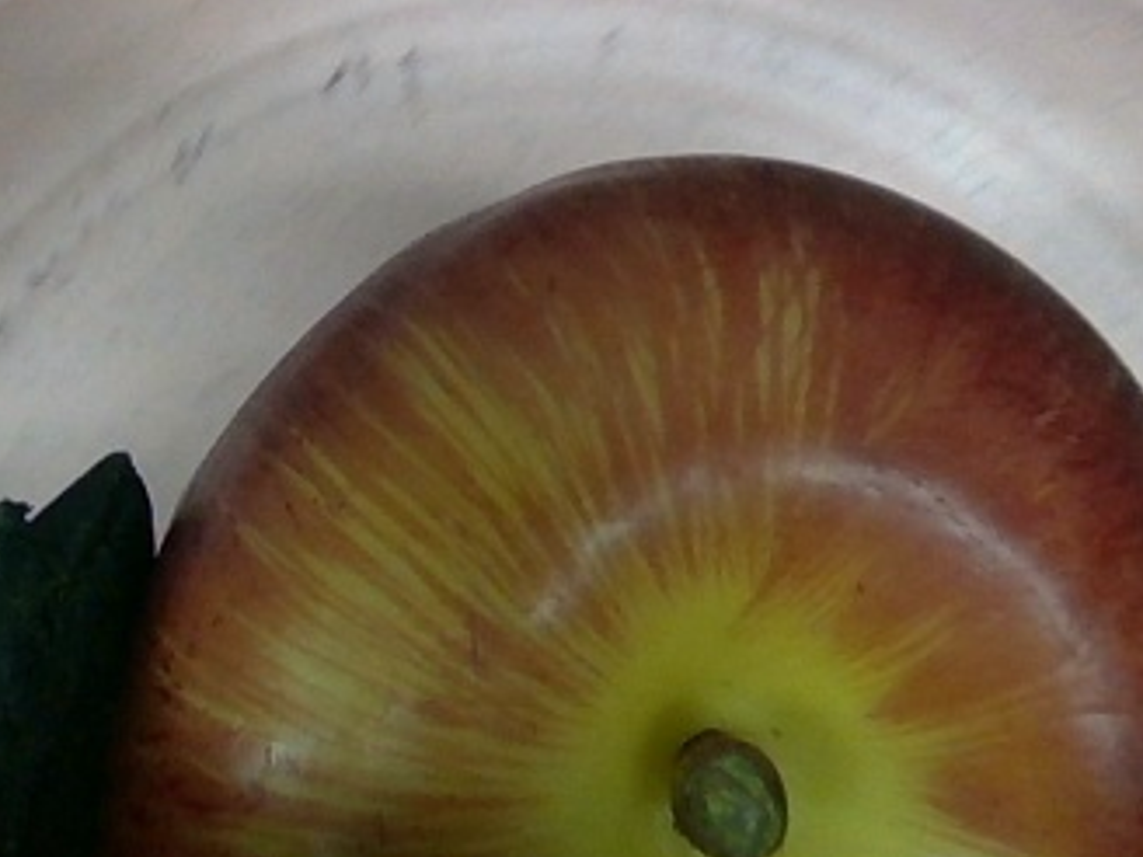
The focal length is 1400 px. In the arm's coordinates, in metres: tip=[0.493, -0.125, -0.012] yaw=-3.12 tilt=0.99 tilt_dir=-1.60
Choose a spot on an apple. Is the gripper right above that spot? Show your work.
Apple: pixel (702, 649)
Going straight down, the gripper lands at: (675, 513)
Error right in the image ≈ -0.002 m
Error up in the image ≈ -0.014 m
Image right, in the arm's axes = (cos(yaw), sin(yaw)) = (cos(-3.12), sin(-3.12)) = (-1.000, -0.022)
Image up, in the arm's axes = (-sin(yaw), cos(yaw)) = (0.022, -1.000)
Move = error right * image right + error up * image up = -0.002 * (-1.000, -0.022) + (-0.014) * (0.022, -1.000) = (0.002, 0.014) m
Goal = tip + move = (0.493, -0.125) + (0.002, 0.014) = (0.495, -0.111) m
Length of the move = sqrt(0.002^2 + 0.014^2) = 0.014 m
Lined up (within 0.02 m)? 0.014 < 0.02, so yes
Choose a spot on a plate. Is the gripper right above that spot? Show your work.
Plate: pixel (67, 224)
Going straight down, the gripper lands at: (675, 513)
Error right in the image ≈ -0.062 m
Error up in the image ≈ 0.049 m
Image right, in the arm's axes = (cos(yaw), sin(yaw)) = (cos(-3.12), sin(-3.12)) = (-1.000, -0.022)
Image up, in the arm's axes = (-sin(yaw), cos(yaw)) = (0.022, -1.000)
Move = error right * image right + error up * image up = -0.062 * (-1.000, -0.022) + 0.049 * (0.022, -1.000) = (0.063, -0.048) m
Goal = tip + move = (0.493, -0.125) + (0.063, -0.048) = (0.556, -0.173) m
Length of the move = sqrt(0.063^2 + (-0.048)^2) = 0.079 m
Lined up (within 0.02 m)? 0.079 >= 0.02, so no
